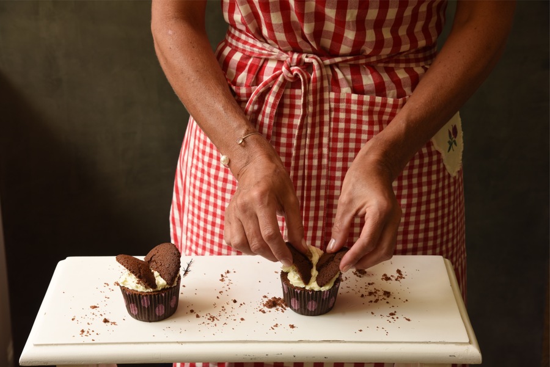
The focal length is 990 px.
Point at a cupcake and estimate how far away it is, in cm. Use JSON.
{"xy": [151, 283], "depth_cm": 106.1}
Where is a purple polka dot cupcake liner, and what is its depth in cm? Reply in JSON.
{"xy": [151, 303], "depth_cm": 102.2}
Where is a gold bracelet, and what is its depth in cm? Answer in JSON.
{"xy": [239, 142], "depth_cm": 113.5}
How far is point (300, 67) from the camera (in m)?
1.198
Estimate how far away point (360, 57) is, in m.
1.205
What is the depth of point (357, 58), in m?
1.206
